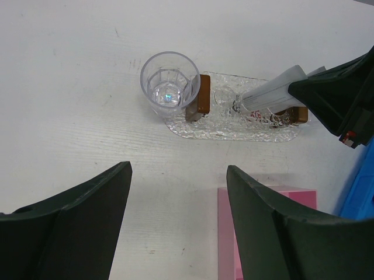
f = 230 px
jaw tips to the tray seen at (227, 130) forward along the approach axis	20.8 cm
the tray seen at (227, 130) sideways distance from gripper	Right: 8.1 cm
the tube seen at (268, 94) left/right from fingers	Right: 11.4 cm
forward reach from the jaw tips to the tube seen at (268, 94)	16.4 cm
